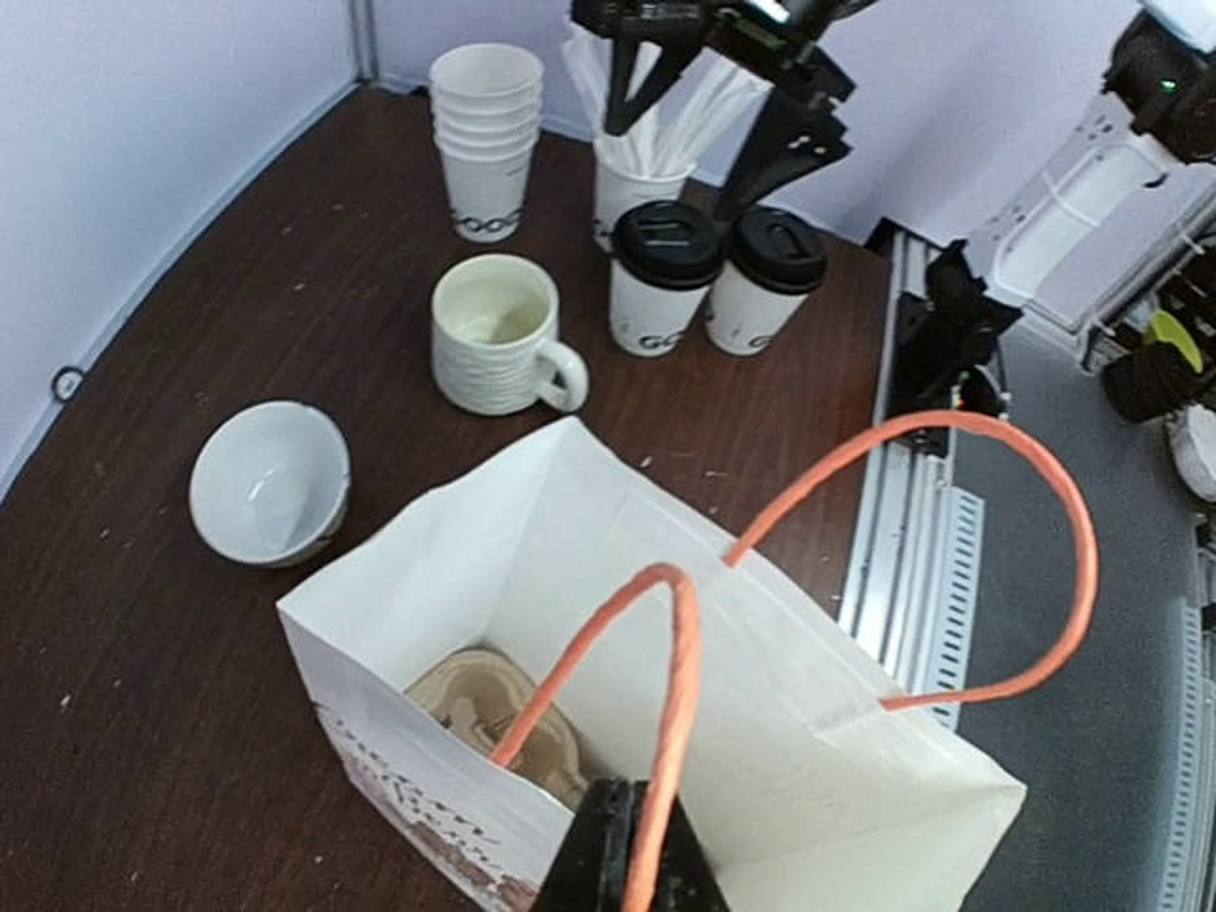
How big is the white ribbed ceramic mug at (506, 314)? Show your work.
Actual size ≈ 12.2 cm
Opposite edges: (504, 256), (512, 413)
Size in pixels = √((512 − 504)² + (413 − 256)²) = 157 px
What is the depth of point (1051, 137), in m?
0.518
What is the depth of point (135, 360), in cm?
46.5
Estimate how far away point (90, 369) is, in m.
0.453
